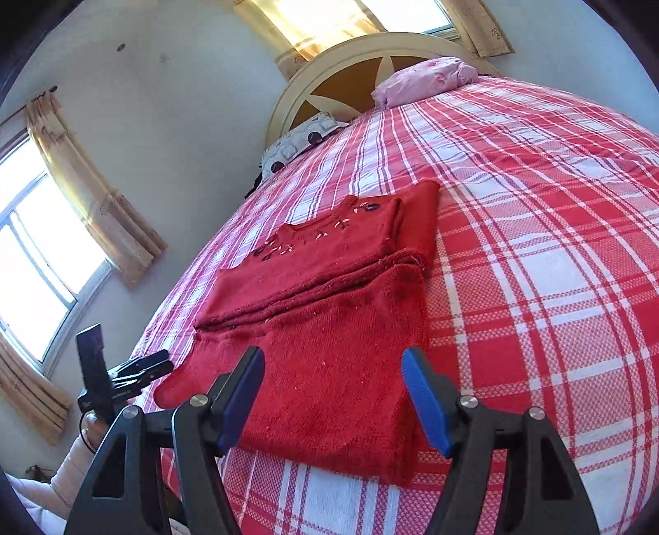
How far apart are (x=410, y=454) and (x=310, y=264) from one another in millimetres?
239

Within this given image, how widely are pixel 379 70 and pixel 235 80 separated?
109.3cm

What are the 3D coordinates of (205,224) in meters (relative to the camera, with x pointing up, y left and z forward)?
(0.483, 1.044, 1.860)

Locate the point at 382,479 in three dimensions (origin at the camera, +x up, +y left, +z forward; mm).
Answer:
(-117, -30, 116)

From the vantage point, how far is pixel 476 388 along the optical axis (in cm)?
12.1

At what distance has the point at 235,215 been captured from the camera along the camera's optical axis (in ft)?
3.541

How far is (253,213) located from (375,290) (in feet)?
2.642

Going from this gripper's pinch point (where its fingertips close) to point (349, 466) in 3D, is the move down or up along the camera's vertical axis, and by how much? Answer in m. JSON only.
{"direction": "down", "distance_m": 0.074}

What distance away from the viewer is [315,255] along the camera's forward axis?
12.79 inches

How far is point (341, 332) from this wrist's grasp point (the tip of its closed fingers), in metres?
0.078

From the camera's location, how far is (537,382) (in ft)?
0.322

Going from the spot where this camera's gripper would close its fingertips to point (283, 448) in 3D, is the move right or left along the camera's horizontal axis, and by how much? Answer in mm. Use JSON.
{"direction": "left", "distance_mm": 37}

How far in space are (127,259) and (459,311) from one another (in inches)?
69.16

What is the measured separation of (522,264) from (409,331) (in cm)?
10.5

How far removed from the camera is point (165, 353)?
345 millimetres

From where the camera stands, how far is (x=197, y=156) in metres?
1.882

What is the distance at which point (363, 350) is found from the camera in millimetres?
183

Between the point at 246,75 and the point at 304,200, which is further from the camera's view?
the point at 246,75

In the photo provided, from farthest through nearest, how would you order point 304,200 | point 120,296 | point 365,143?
1. point 120,296
2. point 365,143
3. point 304,200

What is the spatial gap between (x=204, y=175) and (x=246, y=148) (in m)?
0.460

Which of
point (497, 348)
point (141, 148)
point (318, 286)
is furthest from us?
point (141, 148)

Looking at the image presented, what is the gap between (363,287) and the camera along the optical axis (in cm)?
23.3

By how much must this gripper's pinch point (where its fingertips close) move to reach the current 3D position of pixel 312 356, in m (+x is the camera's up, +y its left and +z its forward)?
(-0.025, 0.018, 0.078)

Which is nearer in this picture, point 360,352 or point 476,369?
point 476,369

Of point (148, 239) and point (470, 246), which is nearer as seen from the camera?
point (470, 246)

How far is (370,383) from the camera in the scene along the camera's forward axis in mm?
161

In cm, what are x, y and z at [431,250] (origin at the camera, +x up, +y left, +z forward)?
(3.0, -9.0, 21.8)
